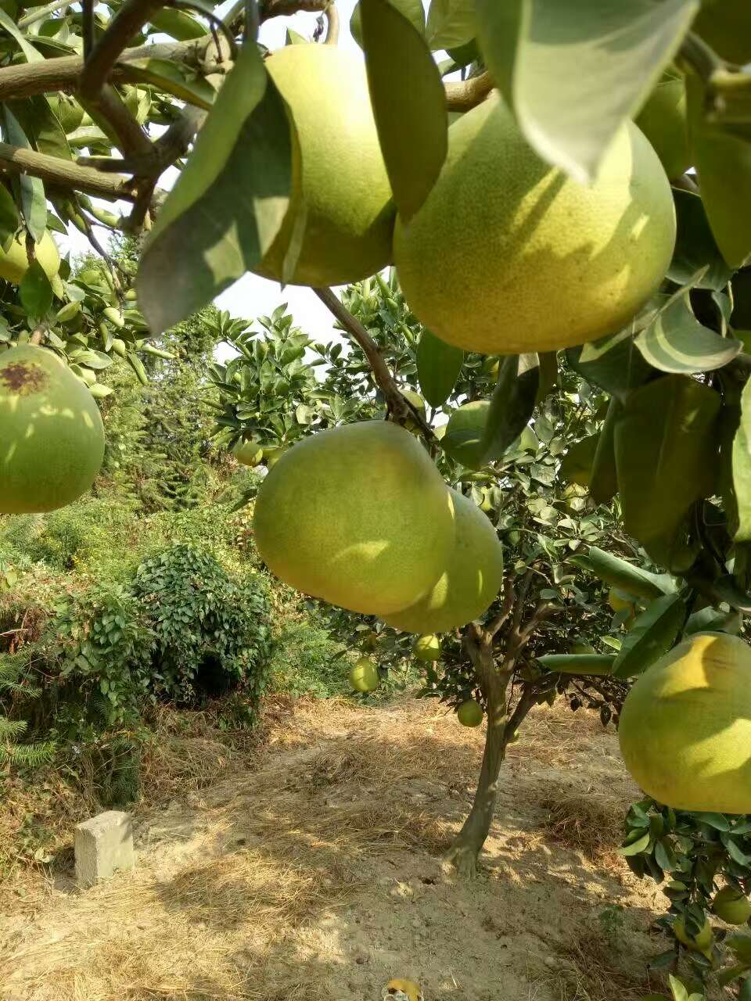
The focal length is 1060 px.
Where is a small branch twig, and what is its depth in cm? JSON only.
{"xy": [372, 360], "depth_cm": 88.3}
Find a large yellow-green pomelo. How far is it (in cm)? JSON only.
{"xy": [533, 242], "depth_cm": 59.4}
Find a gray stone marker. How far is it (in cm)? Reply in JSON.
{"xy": [103, 847], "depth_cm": 393.1}
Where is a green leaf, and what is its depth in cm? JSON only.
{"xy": [214, 203], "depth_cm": 55.7}
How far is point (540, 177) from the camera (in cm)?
59.1
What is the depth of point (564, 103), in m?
0.42
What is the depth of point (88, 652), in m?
4.61
